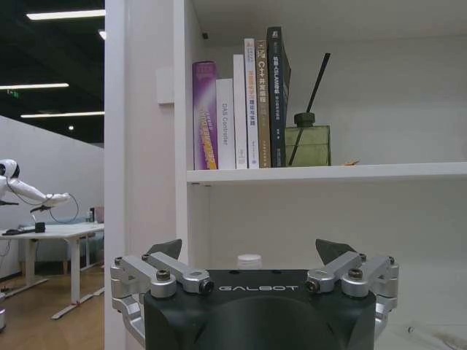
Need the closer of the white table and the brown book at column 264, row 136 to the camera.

The brown book is nearer the lens.

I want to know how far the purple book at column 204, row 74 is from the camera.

Depth: 51.7 centimeters.

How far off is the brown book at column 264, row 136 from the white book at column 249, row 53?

roughly 15.2 centimeters

